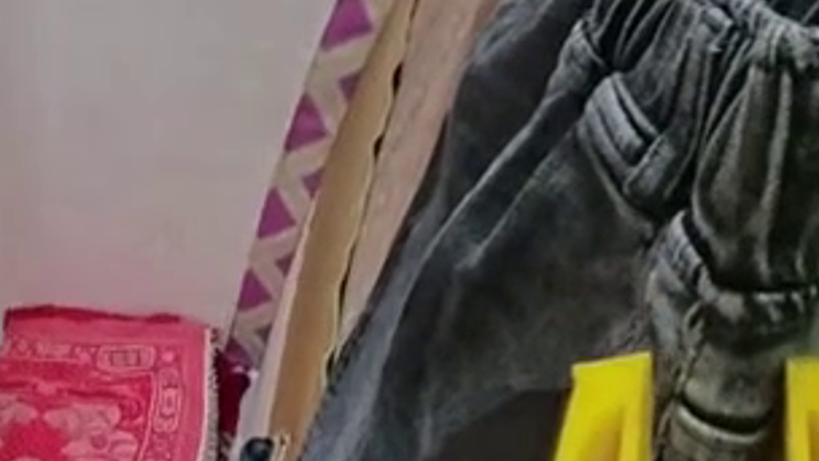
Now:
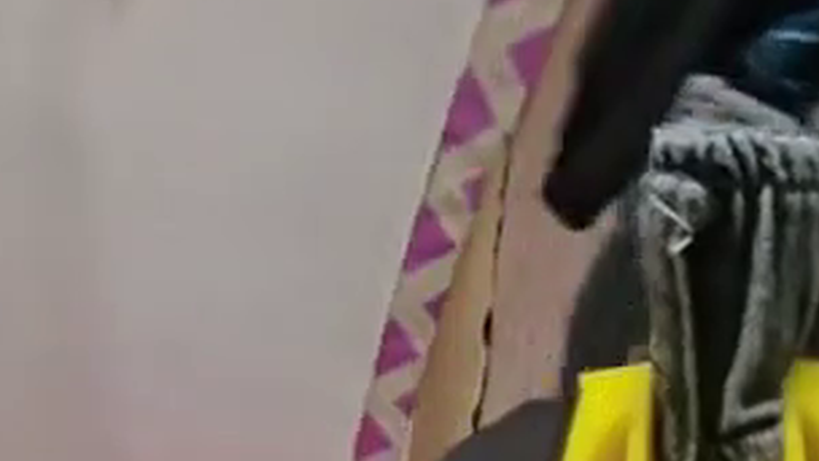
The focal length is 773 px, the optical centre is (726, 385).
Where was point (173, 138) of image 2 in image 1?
out of view
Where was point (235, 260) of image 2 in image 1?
[160, 28]
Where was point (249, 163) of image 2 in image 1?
out of view
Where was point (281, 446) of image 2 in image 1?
[191, 225]
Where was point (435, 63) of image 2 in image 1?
out of view
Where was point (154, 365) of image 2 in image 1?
[73, 135]
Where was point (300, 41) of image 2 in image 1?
out of view
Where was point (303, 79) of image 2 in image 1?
out of view
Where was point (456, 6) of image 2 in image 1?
out of view
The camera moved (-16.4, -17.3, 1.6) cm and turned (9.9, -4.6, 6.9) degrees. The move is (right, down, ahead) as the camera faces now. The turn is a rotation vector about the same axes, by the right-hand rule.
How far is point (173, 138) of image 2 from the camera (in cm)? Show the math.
In image 1: out of view, so can't triangulate
Depth ~ 213.7 cm
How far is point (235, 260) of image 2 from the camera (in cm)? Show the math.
In image 1: (160, 28)
Lens distortion: too large to triangulate
Depth ~ 248.5 cm
